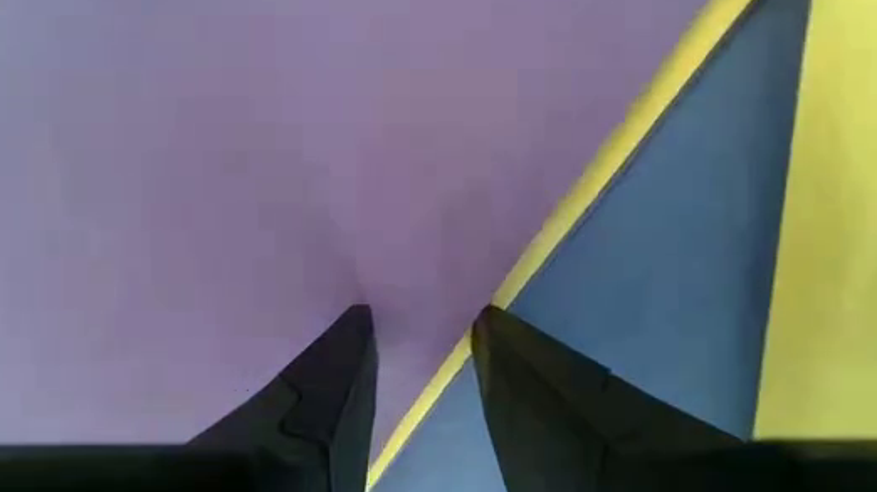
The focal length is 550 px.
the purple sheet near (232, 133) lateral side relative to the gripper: Left
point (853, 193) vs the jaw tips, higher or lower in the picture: Higher
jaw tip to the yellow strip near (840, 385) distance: 6.9 centimetres
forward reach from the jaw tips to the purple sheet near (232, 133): 3.1 centimetres
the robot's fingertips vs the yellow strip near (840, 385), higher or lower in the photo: Higher
